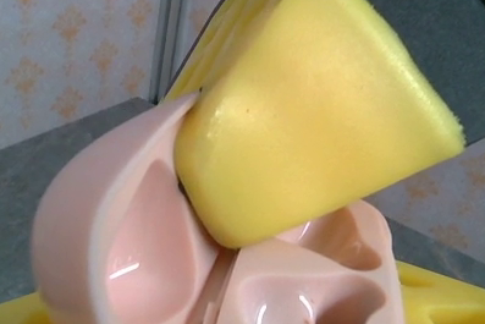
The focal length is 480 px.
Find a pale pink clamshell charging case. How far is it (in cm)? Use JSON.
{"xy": [295, 312], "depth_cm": 5.4}
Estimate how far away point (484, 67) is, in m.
0.077
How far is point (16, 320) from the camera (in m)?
0.065
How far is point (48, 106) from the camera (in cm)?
69.7
